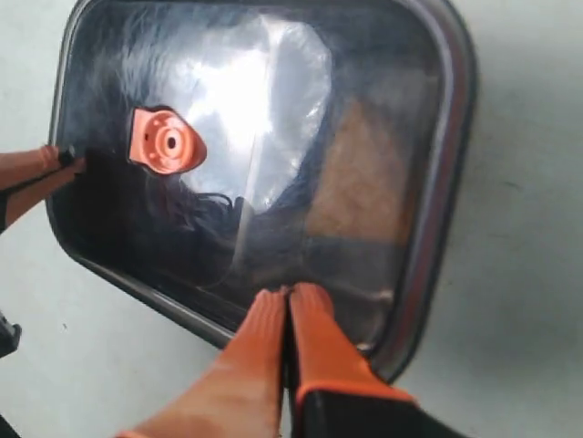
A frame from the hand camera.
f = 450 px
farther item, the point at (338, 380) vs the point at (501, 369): The point at (501, 369)
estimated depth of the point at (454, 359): 21 cm
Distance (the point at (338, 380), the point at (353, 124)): 12 cm
